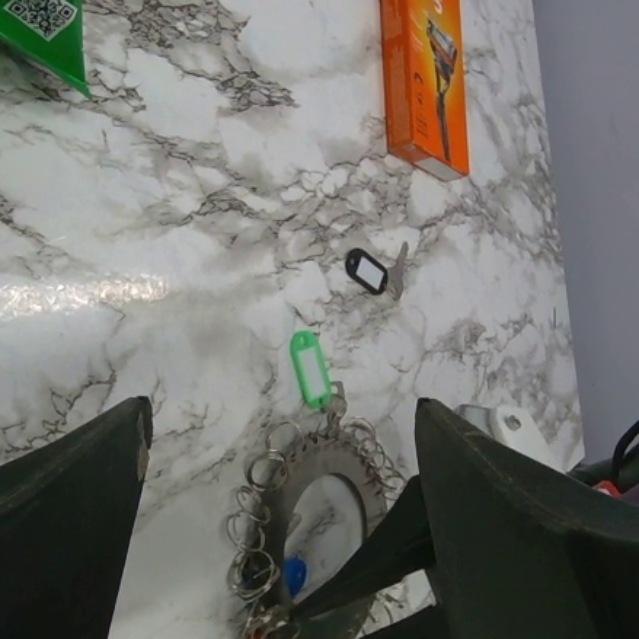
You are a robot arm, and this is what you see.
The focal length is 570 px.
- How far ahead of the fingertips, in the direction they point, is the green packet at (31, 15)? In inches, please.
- The remaining forward travel before the fingers are even with the green packet at (31, 15) is 5.4 in.
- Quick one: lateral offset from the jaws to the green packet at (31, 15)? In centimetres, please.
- With respect to the gripper tips, the lateral displacement of the green packet at (31, 15) is 9.1 cm to the left.
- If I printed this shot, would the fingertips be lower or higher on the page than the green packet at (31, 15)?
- The fingertips are lower in the shot.
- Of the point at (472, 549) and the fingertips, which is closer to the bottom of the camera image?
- The point at (472, 549) is closer to the bottom edge than the fingertips.
